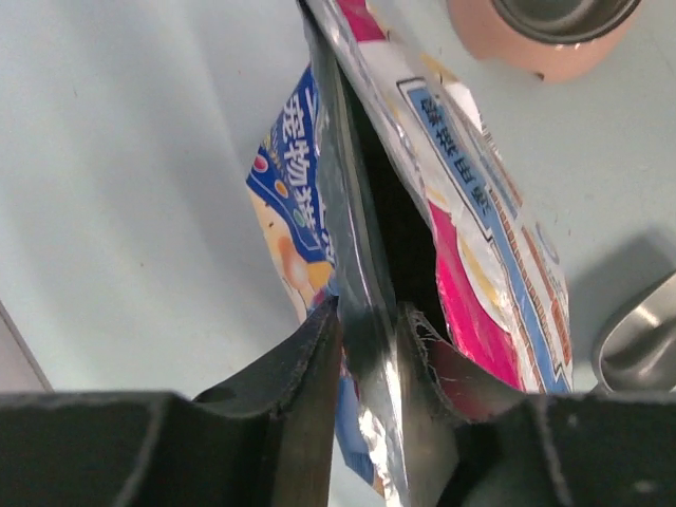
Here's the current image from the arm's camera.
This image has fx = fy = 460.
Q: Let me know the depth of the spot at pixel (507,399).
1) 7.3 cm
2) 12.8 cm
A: 1
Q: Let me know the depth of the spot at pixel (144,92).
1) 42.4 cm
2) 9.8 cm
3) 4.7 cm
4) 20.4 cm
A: 1
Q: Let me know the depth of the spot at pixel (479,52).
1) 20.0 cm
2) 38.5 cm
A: 2
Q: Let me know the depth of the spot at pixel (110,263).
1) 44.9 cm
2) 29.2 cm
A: 1
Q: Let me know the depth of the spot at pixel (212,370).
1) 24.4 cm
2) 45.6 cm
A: 2
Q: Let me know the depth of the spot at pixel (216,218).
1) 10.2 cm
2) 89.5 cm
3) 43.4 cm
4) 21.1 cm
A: 3
